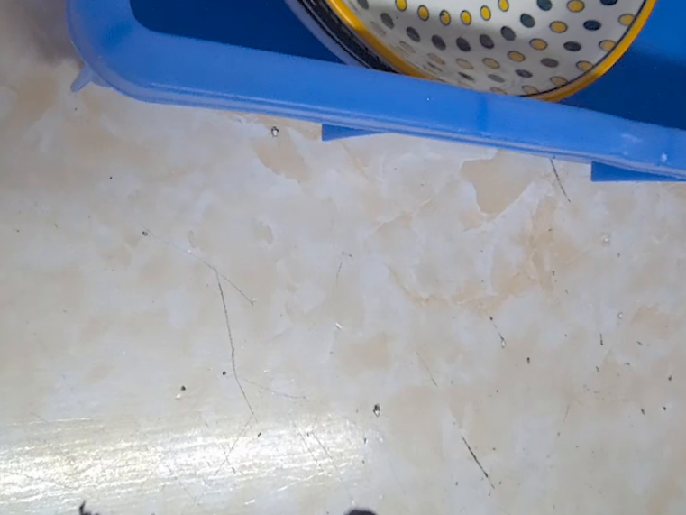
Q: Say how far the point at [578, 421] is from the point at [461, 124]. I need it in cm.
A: 23.5
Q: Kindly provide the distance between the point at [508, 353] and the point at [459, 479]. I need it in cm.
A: 6.2
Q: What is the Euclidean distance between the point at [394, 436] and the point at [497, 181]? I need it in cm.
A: 12.2
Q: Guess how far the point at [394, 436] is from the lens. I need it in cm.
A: 29.3
